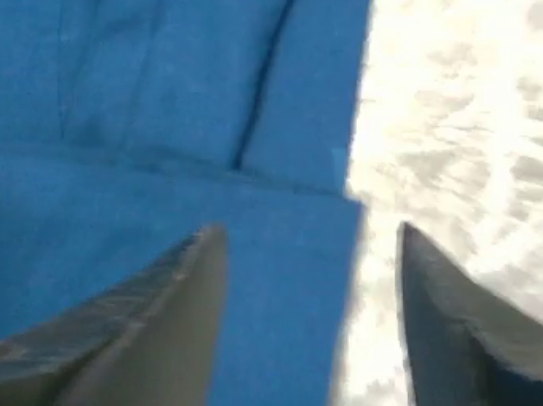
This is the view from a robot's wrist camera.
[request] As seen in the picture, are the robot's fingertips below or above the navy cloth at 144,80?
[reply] below
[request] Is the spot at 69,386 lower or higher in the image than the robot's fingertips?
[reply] lower
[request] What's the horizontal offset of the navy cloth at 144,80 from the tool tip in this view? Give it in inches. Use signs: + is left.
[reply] 3.2
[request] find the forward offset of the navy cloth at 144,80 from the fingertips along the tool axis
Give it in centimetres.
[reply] 13.1
